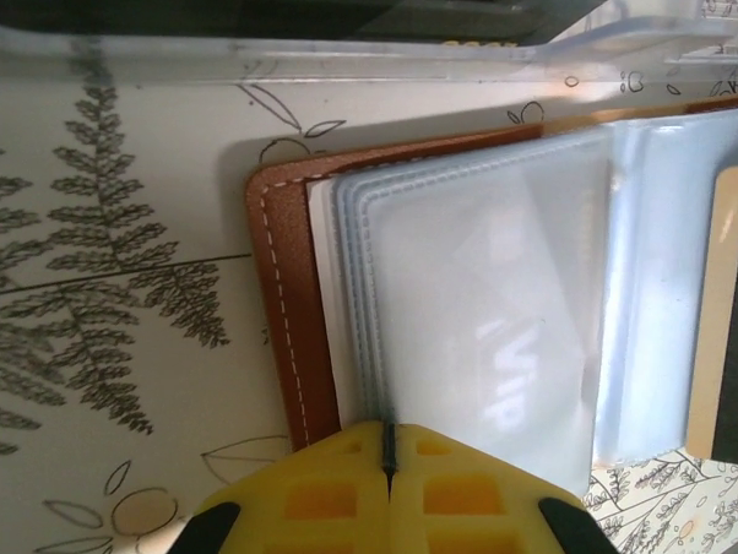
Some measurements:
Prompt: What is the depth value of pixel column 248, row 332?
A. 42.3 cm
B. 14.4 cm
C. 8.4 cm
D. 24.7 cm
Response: C

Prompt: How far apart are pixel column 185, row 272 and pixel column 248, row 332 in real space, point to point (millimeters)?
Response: 15 mm

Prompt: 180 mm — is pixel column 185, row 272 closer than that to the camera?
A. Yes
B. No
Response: A

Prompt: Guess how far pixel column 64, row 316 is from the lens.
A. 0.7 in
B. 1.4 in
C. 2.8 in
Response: C

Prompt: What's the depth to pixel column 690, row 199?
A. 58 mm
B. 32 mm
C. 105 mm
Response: C

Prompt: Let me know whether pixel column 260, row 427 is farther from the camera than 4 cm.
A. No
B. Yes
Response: B

